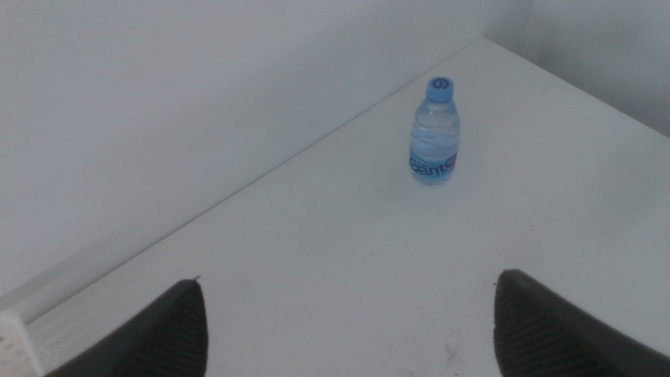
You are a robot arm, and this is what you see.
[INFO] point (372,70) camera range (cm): 75.7
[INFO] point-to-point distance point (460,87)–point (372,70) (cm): 16.6
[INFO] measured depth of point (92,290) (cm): 63.5
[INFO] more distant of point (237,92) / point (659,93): point (659,93)
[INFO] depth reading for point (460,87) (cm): 81.4
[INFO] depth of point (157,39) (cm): 49.7
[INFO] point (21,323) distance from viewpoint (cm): 46.3
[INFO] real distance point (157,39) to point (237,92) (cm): 13.4
